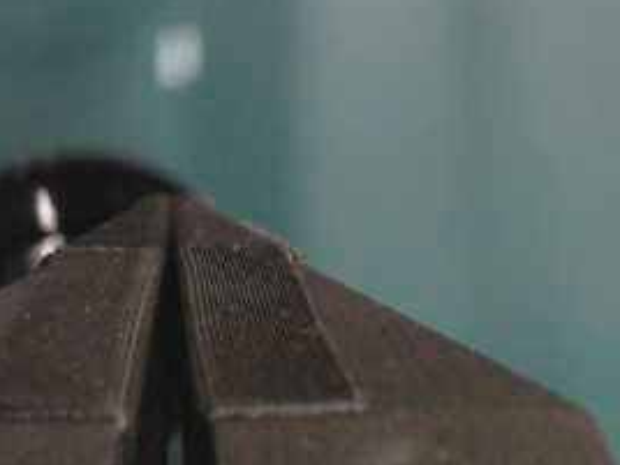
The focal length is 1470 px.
### How much greater is the camera distance to the point at [28, 151] than to the point at [431, 438], in inches? Format: JSON
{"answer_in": 11.7}

### What is the distance between the camera and the point at [609, 262], in inches? Format: JSON
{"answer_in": 15.2}

### what depth is the point at [512, 239] at
Use inches. Format: JSON
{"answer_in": 15.2}

### Guess how far the point at [588, 207] is from the lens. Use inches. Format: JSON
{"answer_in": 15.4}

### How far does the point at [466, 329] lie from the point of view of this shot, in inches? Format: JSON
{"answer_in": 14.7}

### Based on this photo, what's the distance between the point at [466, 329] and the point at [431, 438], in inches? Format: JSON
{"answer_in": 11.5}

### Report the depth value at the point at [364, 246]. Use inches. Format: JSON
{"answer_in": 14.9}

